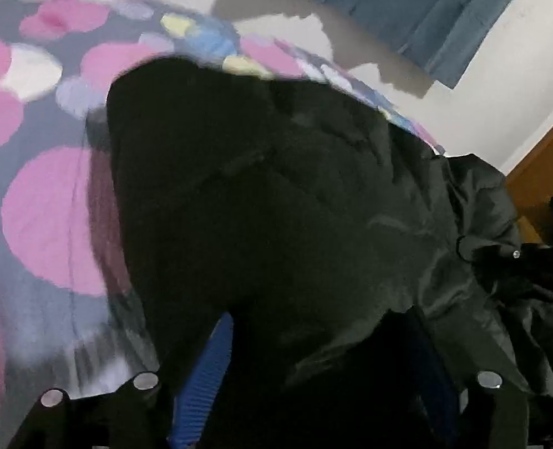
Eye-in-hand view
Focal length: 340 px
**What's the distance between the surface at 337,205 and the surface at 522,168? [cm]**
219.8 centimetres

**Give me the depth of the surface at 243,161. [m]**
0.159 metres

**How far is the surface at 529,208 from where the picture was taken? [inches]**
64.0 inches

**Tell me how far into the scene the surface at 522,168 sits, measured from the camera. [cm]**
171.9 centimetres

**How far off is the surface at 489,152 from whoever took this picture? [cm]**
161.6 centimetres

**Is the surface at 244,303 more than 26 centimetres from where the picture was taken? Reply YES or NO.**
NO

